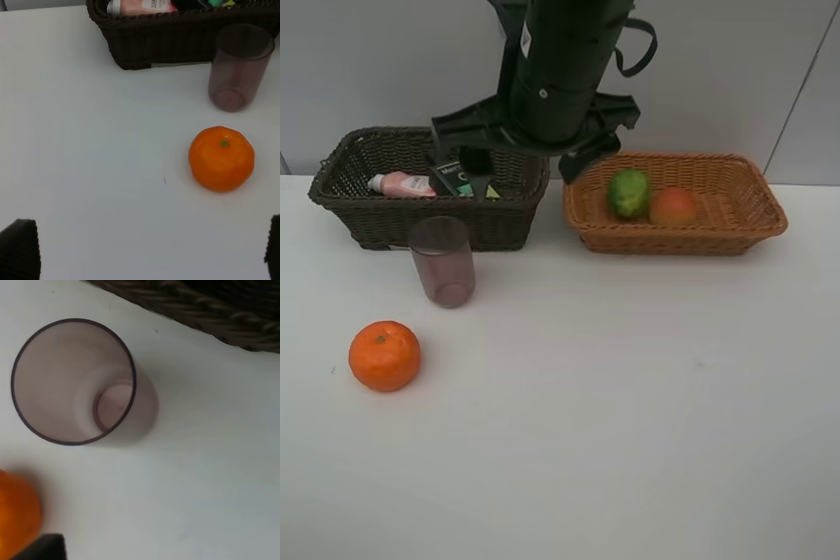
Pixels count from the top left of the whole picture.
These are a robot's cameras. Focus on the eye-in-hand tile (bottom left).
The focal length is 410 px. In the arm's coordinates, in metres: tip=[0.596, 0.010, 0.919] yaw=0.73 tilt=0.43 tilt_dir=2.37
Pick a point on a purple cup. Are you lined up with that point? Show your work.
Purple cup: at (74, 383)
Where the gripper would land: (206, 496)
Error right in the picture ≈ -0.089 m
Error up in the picture ≈ 0.079 m
Picture right, in the arm's axes = (cos(yaw), sin(yaw)) = (cos(0.73), sin(0.73)) = (0.745, 0.667)
Picture up, in the arm's axes = (-sin(yaw), cos(yaw)) = (-0.667, 0.745)
Move = error right × picture right + error up × picture up = -0.089 × (0.745, 0.667) + 0.079 × (-0.667, 0.745) = (-0.119, -0.001) m
New position = tip + move = (0.596, 0.010) + (-0.119, -0.001) = (0.477, 0.009) m
Distance to move = √((-0.119)² + (-0.001)²) = 0.119 m
Lined up (within 0.02 m)? 0.119 ≥ 0.02, so no
